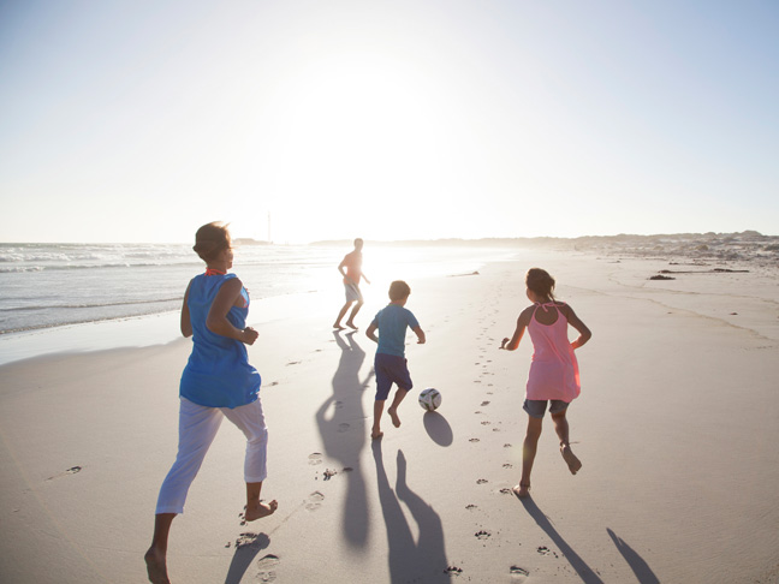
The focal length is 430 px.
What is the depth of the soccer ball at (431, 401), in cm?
502.7
